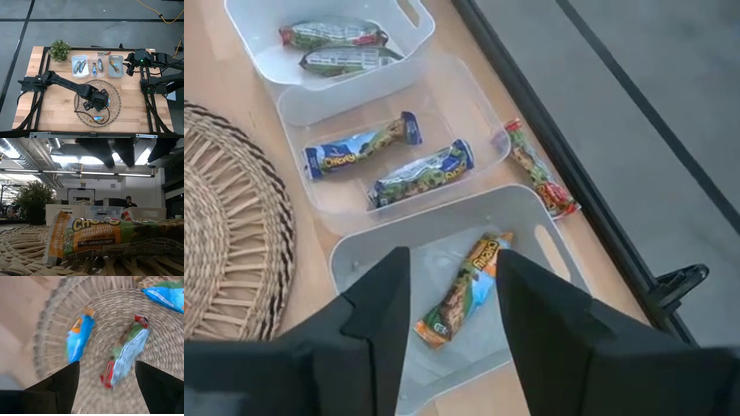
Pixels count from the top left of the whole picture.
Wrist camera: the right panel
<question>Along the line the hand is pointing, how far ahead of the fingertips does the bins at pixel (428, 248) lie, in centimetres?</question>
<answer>To be level with the bins at pixel (428, 248), the gripper must still advance 24.9 centimetres.</answer>
